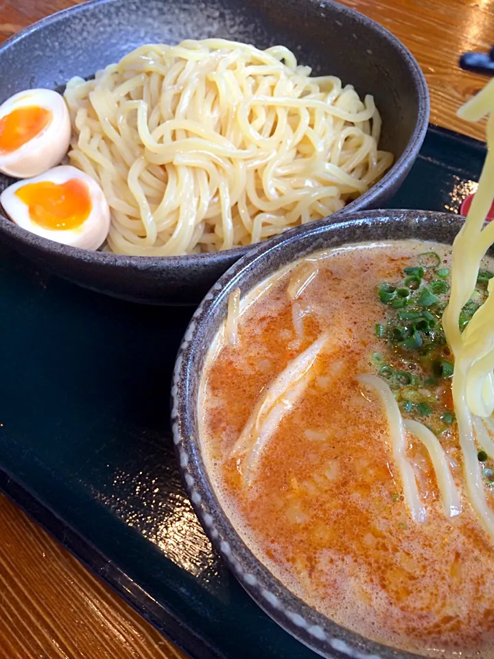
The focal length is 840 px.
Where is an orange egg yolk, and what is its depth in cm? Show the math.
Location: (57, 203)
Endpoints: (16, 195), (92, 206)
Size in the image = √((92 - 16)² + (206 - 195)²) = 77 px
Physical size ≈ 3.5 cm
Depth = focal length × physical size / size in the image = 840 × 3.5 / 77 = 38.2 cm
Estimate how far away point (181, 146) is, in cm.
39.5
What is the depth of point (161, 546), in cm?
32.2
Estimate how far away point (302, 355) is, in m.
0.317
